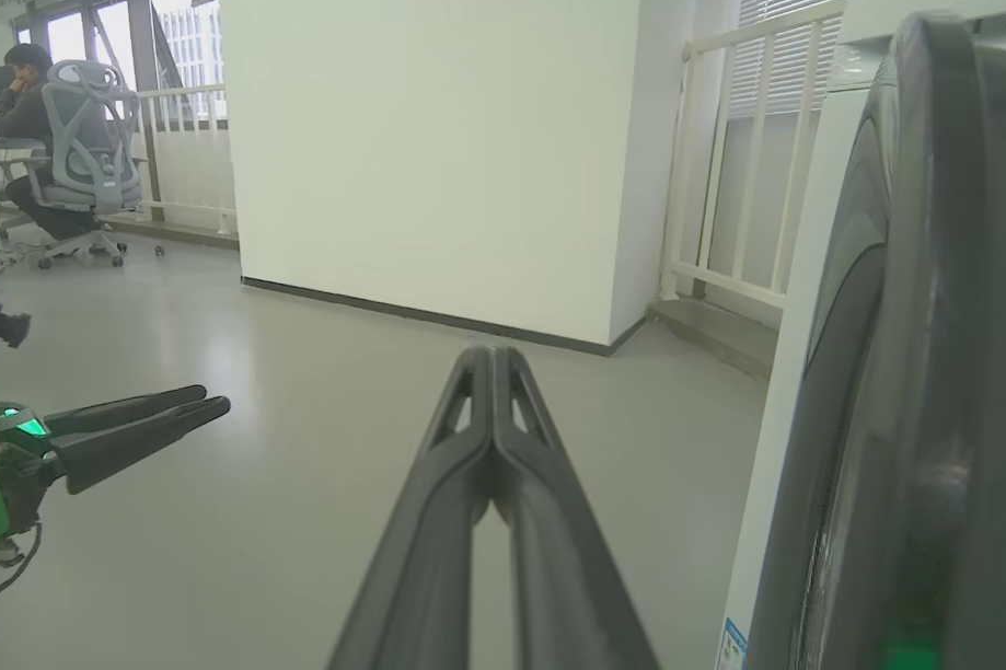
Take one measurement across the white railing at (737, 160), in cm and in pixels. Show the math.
Physical size ~ 83.5 cm
Edges: (712, 285), (766, 20)
Size in pixels = sqrt((766 - 712)**2 + (285 - 20)**2) = 270 px
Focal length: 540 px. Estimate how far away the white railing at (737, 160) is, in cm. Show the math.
Distance = focal length * physical size / size in pixels = 540 * 83.5 / 270 = 167.0 cm
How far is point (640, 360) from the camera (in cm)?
193.7
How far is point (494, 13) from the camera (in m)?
1.809
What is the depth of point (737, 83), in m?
1.694
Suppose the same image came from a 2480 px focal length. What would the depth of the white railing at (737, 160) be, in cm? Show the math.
Distance = focal length * physical size / size in pixels = 2480 * 83.5 / 270 = 767.0 cm
